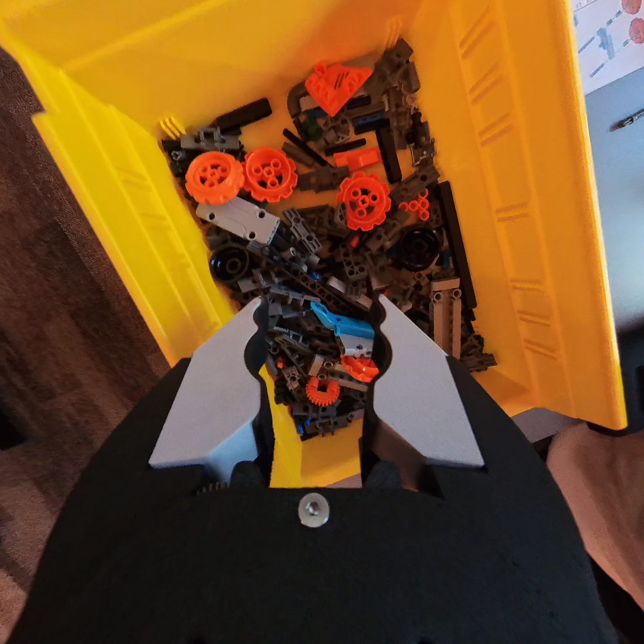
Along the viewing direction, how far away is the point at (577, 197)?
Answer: About 128 mm from the camera.
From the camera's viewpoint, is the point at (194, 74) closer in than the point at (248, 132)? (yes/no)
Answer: Yes.
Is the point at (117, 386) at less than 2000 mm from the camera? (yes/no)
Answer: Yes.
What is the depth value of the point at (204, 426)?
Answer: The camera is 69 mm from the point at (204, 426).
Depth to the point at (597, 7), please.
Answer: The depth is 192 mm.
